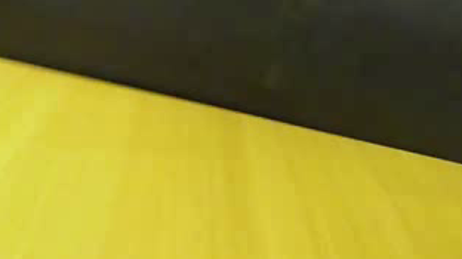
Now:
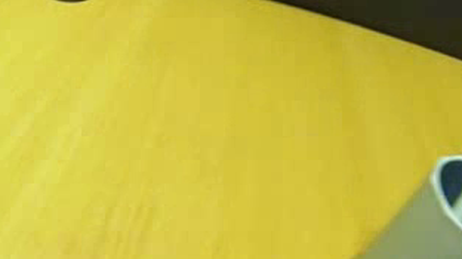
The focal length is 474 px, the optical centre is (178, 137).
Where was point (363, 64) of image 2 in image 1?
[261, 155]
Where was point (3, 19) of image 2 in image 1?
out of view
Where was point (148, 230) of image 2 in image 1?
out of view
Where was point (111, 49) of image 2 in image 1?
out of view
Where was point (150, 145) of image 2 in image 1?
[18, 258]
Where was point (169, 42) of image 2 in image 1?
[53, 143]
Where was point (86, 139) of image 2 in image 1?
out of view
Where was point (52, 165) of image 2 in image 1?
out of view
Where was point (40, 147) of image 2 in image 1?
out of view
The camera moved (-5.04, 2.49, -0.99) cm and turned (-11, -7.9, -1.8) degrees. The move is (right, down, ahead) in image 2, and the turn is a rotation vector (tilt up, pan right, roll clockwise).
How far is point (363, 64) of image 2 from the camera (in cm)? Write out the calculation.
In image 1: (261, 155)
Lens distortion: too large to triangulate
Depth by eye ≈ 53.8 cm
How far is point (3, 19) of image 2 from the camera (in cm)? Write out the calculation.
In image 1: out of view, so can't triangulate
Depth by eye ≈ 44.8 cm
